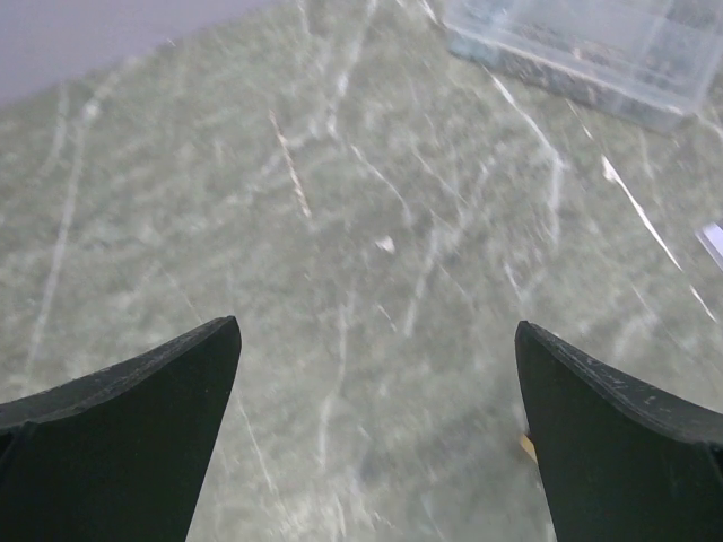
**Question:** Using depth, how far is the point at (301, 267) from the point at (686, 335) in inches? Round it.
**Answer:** 11 in

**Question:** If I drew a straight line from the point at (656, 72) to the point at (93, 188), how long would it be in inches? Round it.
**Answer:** 18 in

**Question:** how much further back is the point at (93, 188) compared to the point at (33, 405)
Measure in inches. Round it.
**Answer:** 13 in

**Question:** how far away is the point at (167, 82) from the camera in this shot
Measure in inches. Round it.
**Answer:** 17 in

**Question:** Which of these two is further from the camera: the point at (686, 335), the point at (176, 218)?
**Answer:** the point at (176, 218)

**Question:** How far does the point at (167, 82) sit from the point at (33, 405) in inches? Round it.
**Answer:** 17 in

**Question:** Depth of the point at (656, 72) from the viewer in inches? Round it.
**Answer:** 13 in

